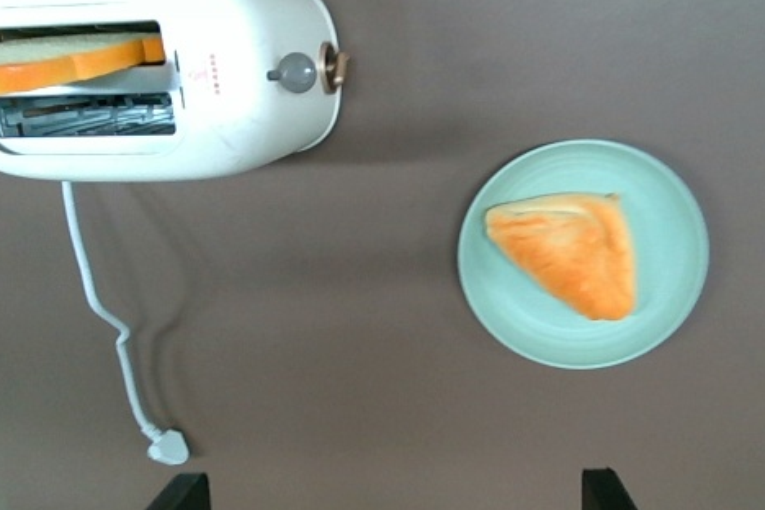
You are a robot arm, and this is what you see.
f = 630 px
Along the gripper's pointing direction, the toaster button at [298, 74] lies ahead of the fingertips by 9.6 in.
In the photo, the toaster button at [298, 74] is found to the left of the gripper.
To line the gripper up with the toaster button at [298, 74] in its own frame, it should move 3.1 in left and 5.1 in up.
